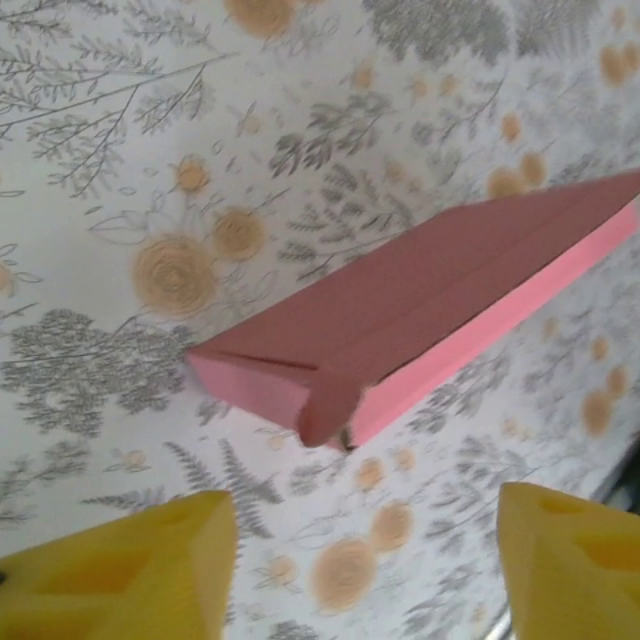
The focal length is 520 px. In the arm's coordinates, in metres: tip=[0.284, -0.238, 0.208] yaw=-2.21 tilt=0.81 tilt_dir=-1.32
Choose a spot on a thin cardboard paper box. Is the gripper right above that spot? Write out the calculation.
Thin cardboard paper box: pixel (336, 360)
Going straight down, the gripper lands at: (148, 441)
Error right in the picture: about 0.028 m
Error up in the picture: about 0.031 m
Picture right, in the arm's axes = (cos(yaw), sin(yaw)) = (cos(-2.21), sin(-2.21)) = (-0.597, -0.803)
Picture up, in the arm's axes = (-sin(yaw), cos(yaw)) = (0.803, -0.597)
Move = error right * picture right + error up * picture up = 0.028 * (-0.597, -0.803) + 0.031 * (0.803, -0.597) = (0.008, -0.041) m
Target = tip + move = (0.284, -0.238) + (0.008, -0.041) = (0.292, -0.279) m
Length of the move = sqrt(0.008^2 + (-0.041)^2) = 0.042 m
Lined up (within 0.02 m)? 0.042 >= 0.02, so no
